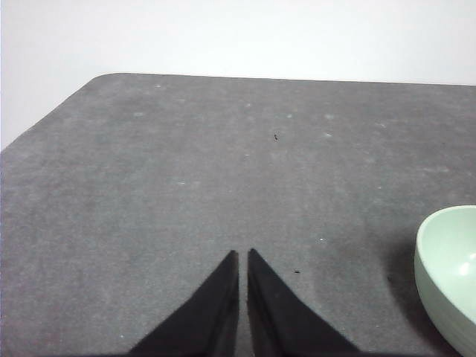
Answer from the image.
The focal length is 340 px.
The gap from the gripper tips to the bowl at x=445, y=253 is around 203 millimeters.
